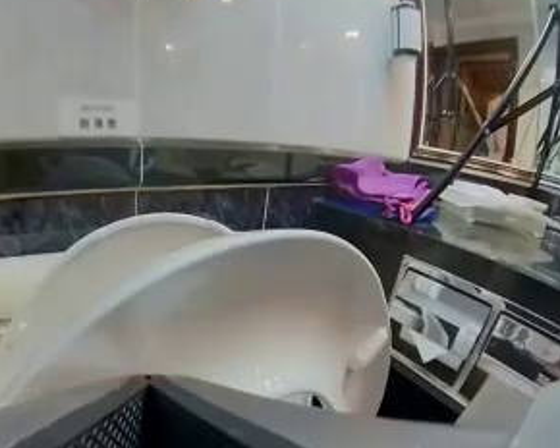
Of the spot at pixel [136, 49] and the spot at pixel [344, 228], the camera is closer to the spot at pixel [136, 49].
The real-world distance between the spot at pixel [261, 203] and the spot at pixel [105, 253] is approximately 351 millimeters.
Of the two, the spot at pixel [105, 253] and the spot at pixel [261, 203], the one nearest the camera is the spot at pixel [105, 253].
